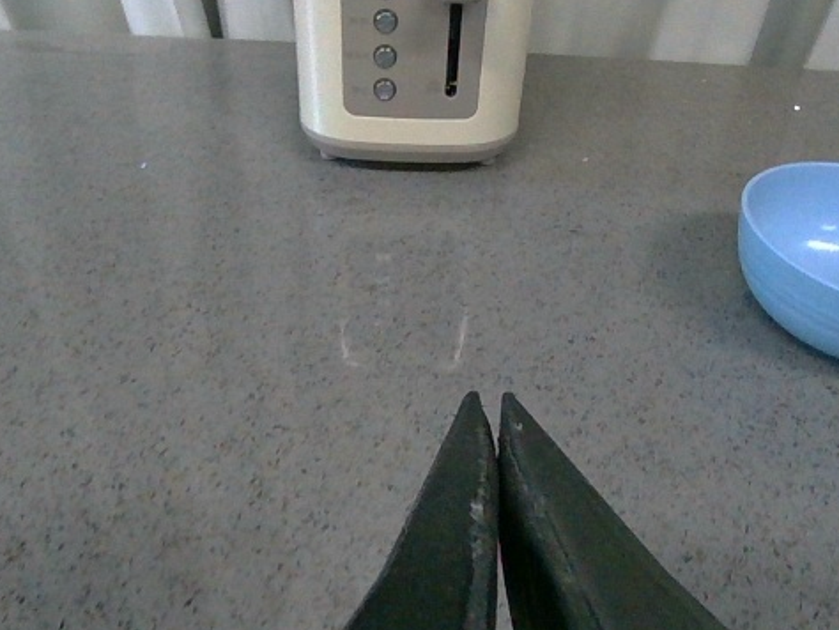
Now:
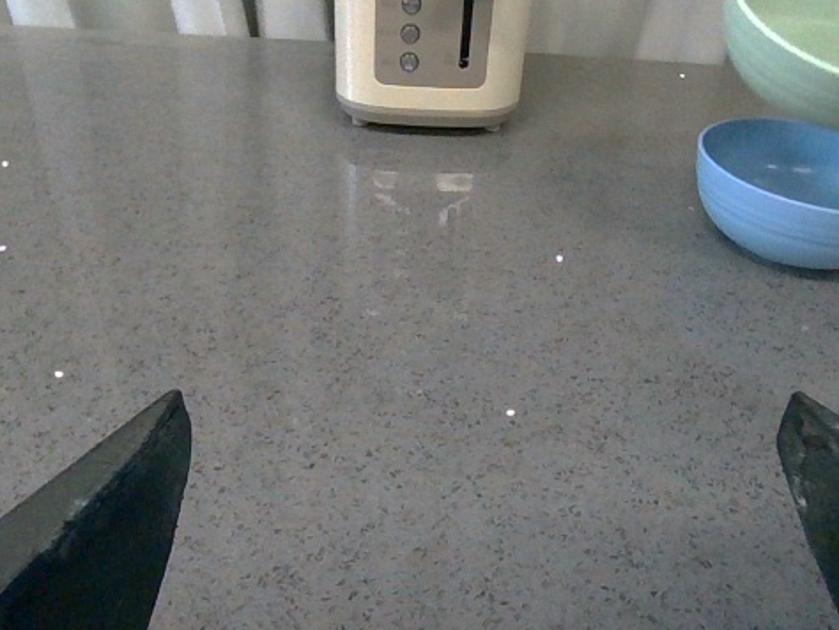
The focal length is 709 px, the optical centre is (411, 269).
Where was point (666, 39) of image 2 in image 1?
[685, 36]
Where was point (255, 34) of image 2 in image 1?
[217, 34]
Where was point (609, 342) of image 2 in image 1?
[636, 492]
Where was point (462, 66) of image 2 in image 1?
[449, 94]
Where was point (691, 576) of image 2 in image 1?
out of view
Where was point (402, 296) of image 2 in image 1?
[371, 421]
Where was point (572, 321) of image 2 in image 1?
[587, 457]
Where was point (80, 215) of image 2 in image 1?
out of view
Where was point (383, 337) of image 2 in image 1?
[344, 491]
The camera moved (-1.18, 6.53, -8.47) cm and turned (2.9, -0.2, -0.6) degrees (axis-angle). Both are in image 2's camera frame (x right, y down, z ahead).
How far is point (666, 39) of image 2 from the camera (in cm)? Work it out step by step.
Match in image 1: (685, 36)
Lens distortion: small
Without the rotation = (685, 36) rotated by (-2.9, 0.2, 0.6) degrees = (686, 78)
Disparity in y = 78 - 39 = 39 px
Pixels from centre = 78 - 269 = -191 px
Depth = (focal length * move down - pixels from centre * move ahead) / disparity = (709 * 6.53 - (-191) * (-8.47)) / 39 = (4629.77 - 1617.77) / 39 = 3012 / 39 = 77.2 cm
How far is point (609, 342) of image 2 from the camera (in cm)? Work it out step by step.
Match in image 1: (636, 492)
Lens distortion: small
Without the rotation = (636, 492) rotated by (-2.9, 0.2, 0.6) degrees = (640, 535)
Disparity in y = 535 - 342 = 193 px
Pixels from centre = 535 - 269 = 266 px
Depth = (focal length * move down - pixels from centre * move ahead) / disparity = (709 * 6.53 - 266 * (-8.47)) / 193 = (4629.77 - (-2253.02)) / 193 = 6882.79 / 193 = 35.7 cm
